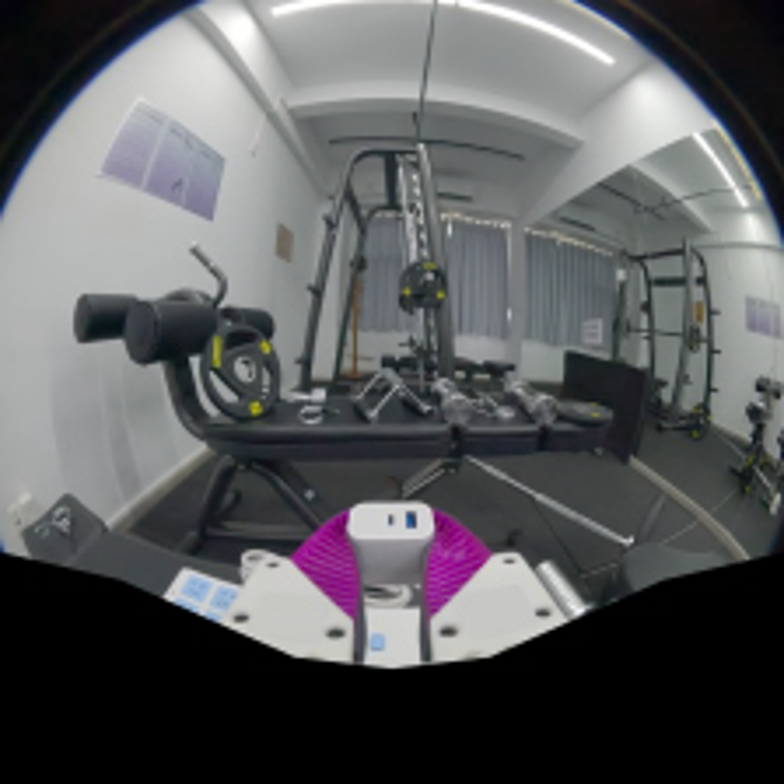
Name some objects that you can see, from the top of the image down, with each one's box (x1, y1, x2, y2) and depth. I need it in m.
1. gray curtain: [360, 217, 508, 340], 4.142 m
2. gray curtain: [525, 231, 616, 350], 4.151 m
3. black weight plate: [399, 262, 448, 315], 1.859 m
4. black weight bench: [74, 294, 606, 553], 0.512 m
5. black weight plate: [200, 322, 280, 420], 0.725 m
6. silver dumbbell: [504, 378, 556, 427], 0.715 m
7. silver dumbbell: [430, 378, 476, 424], 0.727 m
8. black weight plate: [556, 399, 612, 427], 0.704 m
9. white cable: [364, 584, 413, 609], 0.278 m

